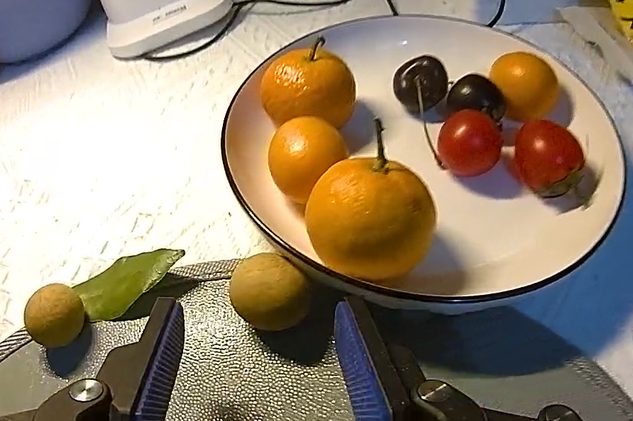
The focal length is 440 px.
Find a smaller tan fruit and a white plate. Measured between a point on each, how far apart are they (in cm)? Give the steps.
Smaller tan fruit: pixel (270, 291), depth: about 13.4 cm
White plate: pixel (502, 243), depth: about 14.9 cm
Gap across the image: about 9.1 cm
Depth gap = 14.9 - 13.4 = 1.5 cm
Straight-line distance = sqrt(gap across the image^2 + depth gap^2) = sqrt(9.1^2 + 1.5^2) = 9.2 cm
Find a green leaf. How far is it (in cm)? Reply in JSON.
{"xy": [108, 294], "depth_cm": 16.5}
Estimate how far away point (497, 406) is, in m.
0.113
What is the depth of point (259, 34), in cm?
29.9
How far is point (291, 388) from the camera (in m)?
0.132
